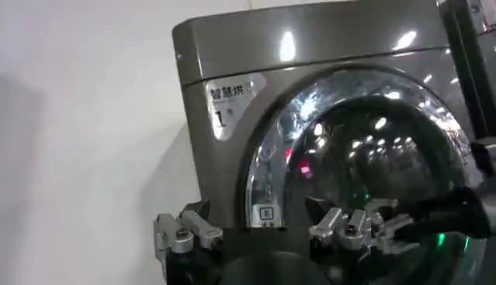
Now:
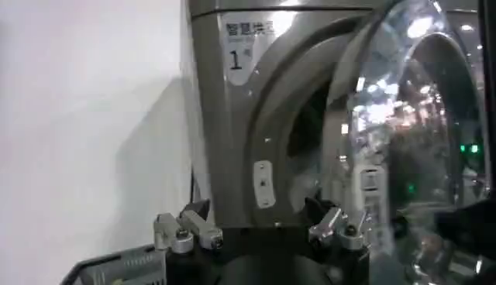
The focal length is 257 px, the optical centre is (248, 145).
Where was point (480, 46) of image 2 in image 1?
[454, 76]
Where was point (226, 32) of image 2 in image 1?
[211, 96]
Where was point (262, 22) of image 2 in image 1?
[241, 84]
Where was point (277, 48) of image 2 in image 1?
[257, 104]
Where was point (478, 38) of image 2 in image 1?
[451, 69]
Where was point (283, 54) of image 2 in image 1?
[262, 109]
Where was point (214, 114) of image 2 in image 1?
[206, 167]
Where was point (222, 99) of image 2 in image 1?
[212, 154]
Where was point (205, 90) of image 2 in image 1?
[197, 147]
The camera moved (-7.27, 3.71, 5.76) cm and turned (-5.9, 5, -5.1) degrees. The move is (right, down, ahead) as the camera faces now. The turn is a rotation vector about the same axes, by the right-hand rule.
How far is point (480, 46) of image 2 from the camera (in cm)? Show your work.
Same point in image 1: (454, 76)
Lens distortion: small
Without the rotation = (454, 76) rotated by (5.9, -5, 5.1) degrees = (431, 69)
Parallax in x = 431 - 480 = -49 px
Pixels from centre = 431 - 248 = 183 px
Depth = (focal length * move right - pixels from centre * move ahead) / parallax = (257 * (-7.27) - 183 * 5.76) / (-49) = (-1868.39 - 1054.08) / (-49) = -2922.47 / (-49) = 59.6 cm
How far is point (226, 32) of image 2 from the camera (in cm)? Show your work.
Same point in image 1: (211, 96)
Lens distortion: small
Without the rotation = (211, 96) rotated by (5.9, -5, 5.1) degrees = (192, 63)
Parallax in x = 192 - 226 = -34 px
Pixels from centre = 192 - 248 = -56 px
Depth = (focal length * move right - pixels from centre * move ahead) / parallax = (257 * (-7.27) - (-56) * 5.76) / (-34) = (-1868.39 - (-322.56)) / (-34) = -1545.83 / (-34) = 45.5 cm
